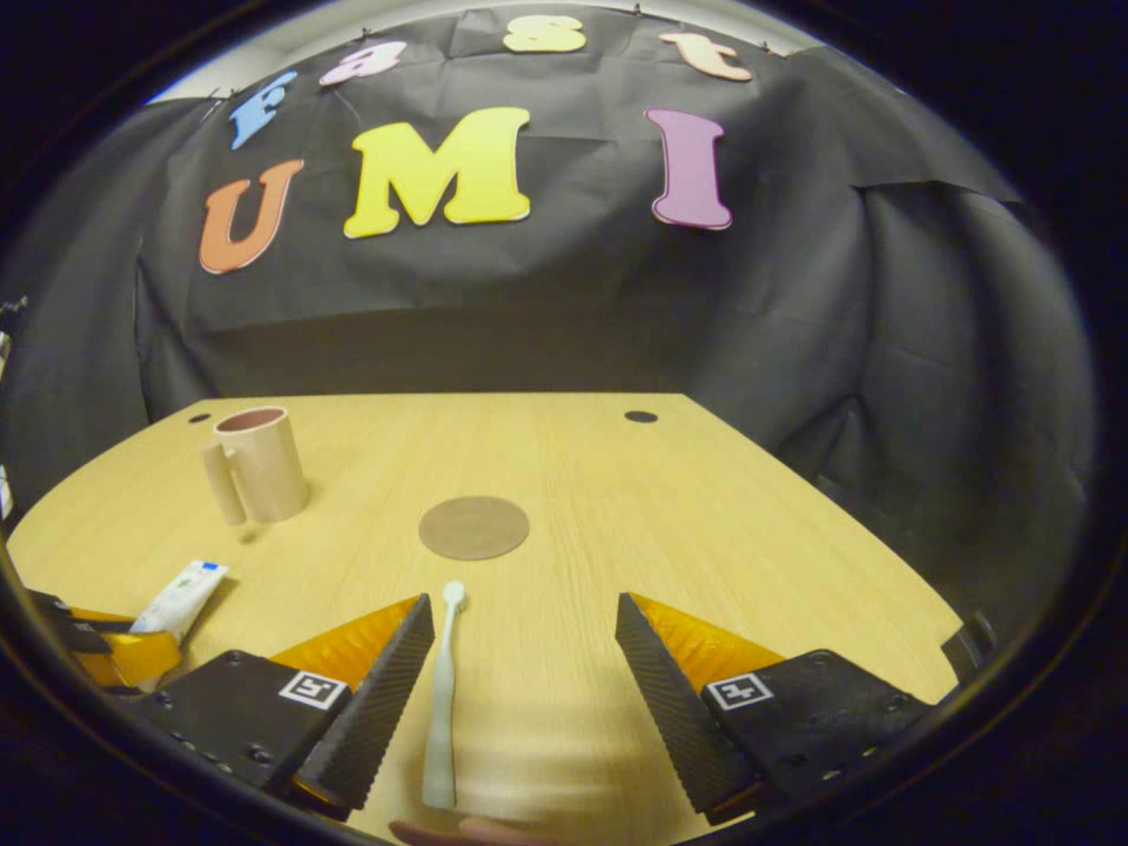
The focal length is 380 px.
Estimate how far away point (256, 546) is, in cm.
23.9
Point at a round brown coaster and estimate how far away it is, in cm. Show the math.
Position in the image: (474, 528)
Opposite edges: (418, 528), (529, 528)
Apparent size = 529 - 418 = 111 px
Real size: about 9.0 cm
Distance = focal length * real size / apparent size = 380 * 9.0 / 111 = 30.8 cm
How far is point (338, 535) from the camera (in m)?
0.271
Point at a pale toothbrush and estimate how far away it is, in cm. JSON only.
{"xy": [443, 695], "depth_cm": 14.0}
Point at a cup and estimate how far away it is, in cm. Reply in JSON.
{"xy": [260, 464], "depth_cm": 25.6}
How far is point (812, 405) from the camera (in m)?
0.612
